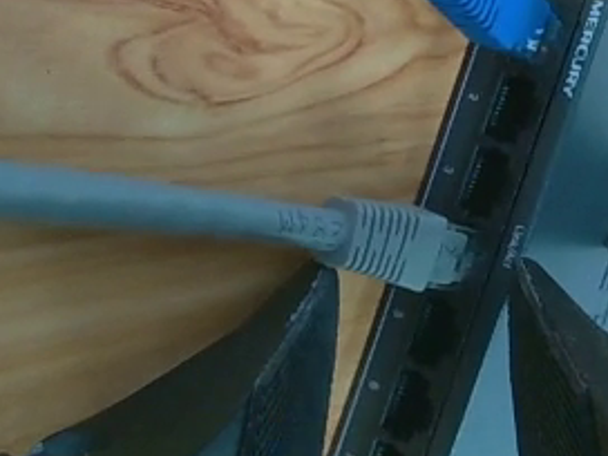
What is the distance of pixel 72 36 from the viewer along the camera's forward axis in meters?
0.104

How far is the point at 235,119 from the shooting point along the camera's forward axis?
0.127m

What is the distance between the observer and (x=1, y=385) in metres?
0.115

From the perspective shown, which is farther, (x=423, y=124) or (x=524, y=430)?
(x=423, y=124)

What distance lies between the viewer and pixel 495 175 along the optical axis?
0.516ft

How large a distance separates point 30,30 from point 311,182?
5.5 centimetres

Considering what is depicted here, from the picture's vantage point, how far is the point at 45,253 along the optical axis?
11.2cm

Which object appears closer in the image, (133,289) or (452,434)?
(133,289)

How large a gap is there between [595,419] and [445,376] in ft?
0.255

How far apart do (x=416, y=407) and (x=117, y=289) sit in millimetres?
65

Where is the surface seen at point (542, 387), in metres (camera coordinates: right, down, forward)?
(0.029, 0.020, 0.106)

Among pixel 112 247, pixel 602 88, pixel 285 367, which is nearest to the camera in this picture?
pixel 285 367

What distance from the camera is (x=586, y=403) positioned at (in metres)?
0.084

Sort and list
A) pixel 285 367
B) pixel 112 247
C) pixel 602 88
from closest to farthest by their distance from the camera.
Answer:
pixel 285 367
pixel 112 247
pixel 602 88

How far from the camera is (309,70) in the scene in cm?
13.4

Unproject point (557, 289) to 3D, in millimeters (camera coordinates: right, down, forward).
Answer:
(37, 9, 126)

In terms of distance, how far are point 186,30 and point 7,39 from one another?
24 millimetres

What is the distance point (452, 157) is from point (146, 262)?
6.5 centimetres

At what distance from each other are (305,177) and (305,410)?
43mm

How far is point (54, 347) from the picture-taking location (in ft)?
0.389

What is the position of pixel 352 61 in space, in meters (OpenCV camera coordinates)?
(0.008, -0.027, 0.140)

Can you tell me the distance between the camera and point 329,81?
5.45 inches

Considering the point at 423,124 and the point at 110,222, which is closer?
the point at 110,222
